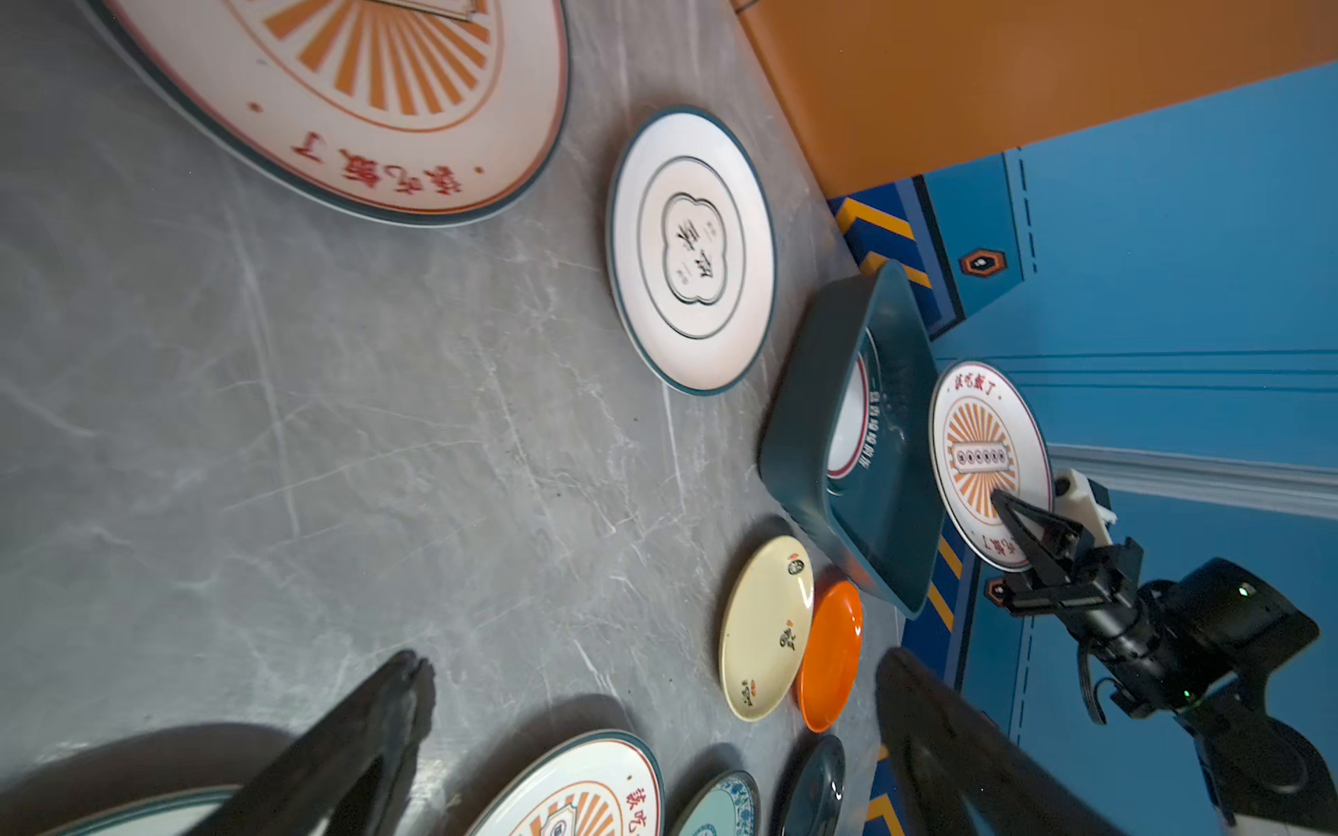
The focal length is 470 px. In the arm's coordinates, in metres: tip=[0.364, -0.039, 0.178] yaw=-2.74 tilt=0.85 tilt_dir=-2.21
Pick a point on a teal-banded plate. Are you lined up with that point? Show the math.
Teal-banded plate: at (722, 799)
Going straight down, the gripper lands at: (388, 512)
Offset right in the image ≈ 0.250 m
Offset up in the image ≈ -0.287 m
Image right, in the arm's axes = (cos(yaw), sin(yaw)) = (cos(-2.74), sin(-2.74)) = (-0.920, -0.391)
Image up, in the arm's axes = (-sin(yaw), cos(yaw)) = (0.391, -0.920)
Move = offset right · image right + offset up · image up = 0.250 · (-0.920, -0.391) + (-0.287) · (0.391, -0.920) = (-0.342, 0.166) m
Goal = tip + move = (0.364, -0.039) + (-0.342, 0.166) = (0.022, 0.127) m
Distance to move = √((-0.342)² + 0.166²) = 0.380 m
Lined up (within 0.02 m)? 0.380 ≥ 0.02, so no
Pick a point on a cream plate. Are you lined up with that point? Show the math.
Cream plate: at (769, 614)
Going straight down, the gripper lands at: (388, 512)
Offset right in the image ≈ 0.322 m
Offset up in the image ≈ -0.157 m
Image right, in the arm's axes = (cos(yaw), sin(yaw)) = (cos(-2.74), sin(-2.74)) = (-0.920, -0.391)
Image up, in the arm's axes = (-sin(yaw), cos(yaw)) = (0.391, -0.920)
Move = offset right · image right + offset up · image up = 0.322 · (-0.920, -0.391) + (-0.157) · (0.391, -0.920) = (-0.358, 0.019) m
Goal = tip + move = (0.364, -0.039) + (-0.358, 0.019) = (0.006, -0.020) m
Distance to move = √((-0.358)² + 0.019²) = 0.359 m
Lined up (within 0.02 m)? 0.359 ≥ 0.02, so no
